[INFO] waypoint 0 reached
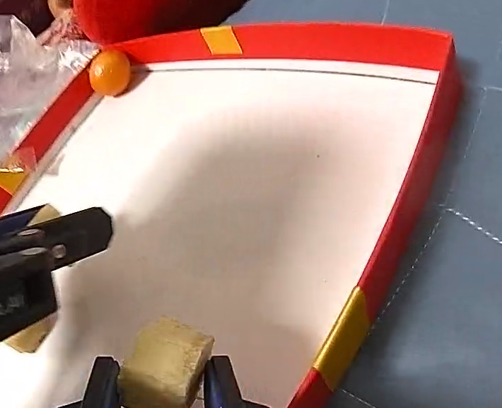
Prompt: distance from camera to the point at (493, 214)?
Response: Maybe 141 mm.

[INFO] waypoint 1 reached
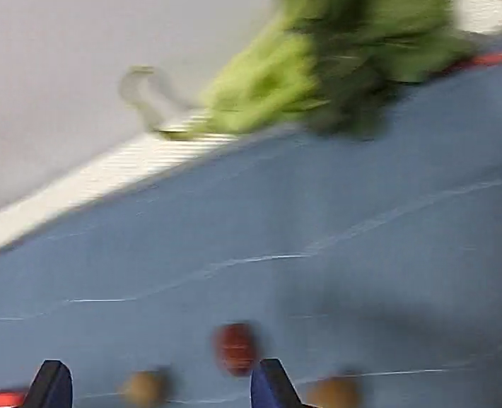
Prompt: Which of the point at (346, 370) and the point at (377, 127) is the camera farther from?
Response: The point at (377, 127), I'd say.

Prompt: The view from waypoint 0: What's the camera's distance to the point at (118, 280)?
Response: Depth: 196 mm.

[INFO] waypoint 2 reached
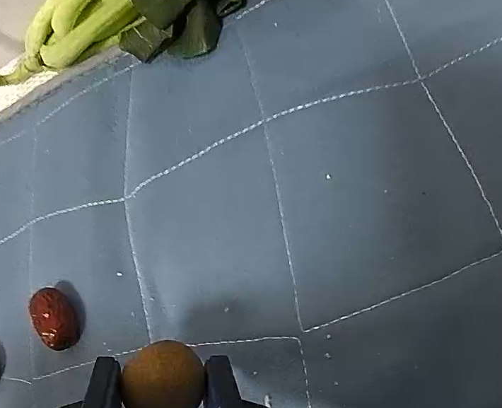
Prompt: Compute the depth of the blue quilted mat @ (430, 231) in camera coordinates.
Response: I'd say 127 mm.

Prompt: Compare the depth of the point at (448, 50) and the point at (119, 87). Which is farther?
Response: It would be the point at (119, 87).

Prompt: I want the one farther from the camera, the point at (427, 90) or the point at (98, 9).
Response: I'd go with the point at (98, 9).

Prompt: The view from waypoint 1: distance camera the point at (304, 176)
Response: 252 mm from the camera.

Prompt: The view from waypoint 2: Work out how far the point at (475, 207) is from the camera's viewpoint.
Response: About 123 mm.

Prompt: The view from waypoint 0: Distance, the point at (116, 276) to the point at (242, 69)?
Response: Just about 138 mm.

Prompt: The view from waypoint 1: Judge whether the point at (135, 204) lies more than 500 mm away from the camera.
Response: No.

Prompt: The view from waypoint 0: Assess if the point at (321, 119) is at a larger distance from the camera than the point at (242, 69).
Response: No.

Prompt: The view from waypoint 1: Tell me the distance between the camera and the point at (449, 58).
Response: The depth is 200 mm.

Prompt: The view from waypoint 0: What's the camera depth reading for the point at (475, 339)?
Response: Somewhere near 121 mm.

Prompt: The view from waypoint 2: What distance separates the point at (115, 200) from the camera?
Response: 184 mm or so.

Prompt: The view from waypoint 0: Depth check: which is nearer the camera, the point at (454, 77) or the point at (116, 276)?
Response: Going with the point at (454, 77).

